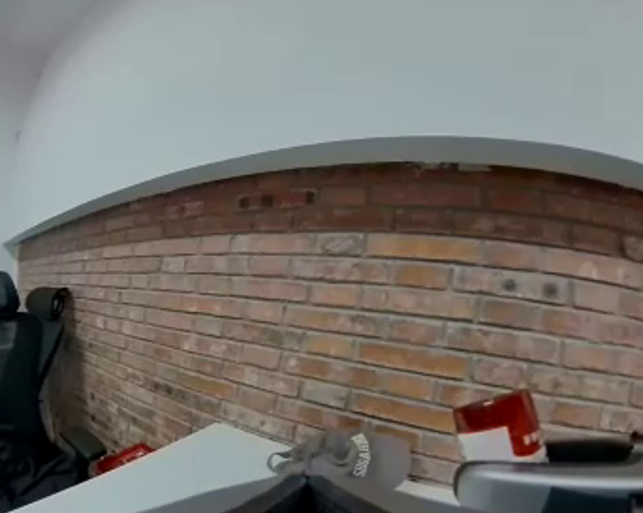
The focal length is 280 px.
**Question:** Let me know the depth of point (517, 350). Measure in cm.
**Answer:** That's 48.3 centimeters.

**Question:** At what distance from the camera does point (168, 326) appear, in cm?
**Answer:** Point (168, 326) sits about 82.2 centimeters away.

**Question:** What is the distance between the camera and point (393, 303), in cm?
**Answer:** About 59.0 centimeters from the camera.

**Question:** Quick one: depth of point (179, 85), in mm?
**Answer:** The depth is 780 millimeters.

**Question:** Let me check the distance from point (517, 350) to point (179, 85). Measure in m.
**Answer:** Just about 1.100 meters.

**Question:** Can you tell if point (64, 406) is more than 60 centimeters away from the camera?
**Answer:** Yes.

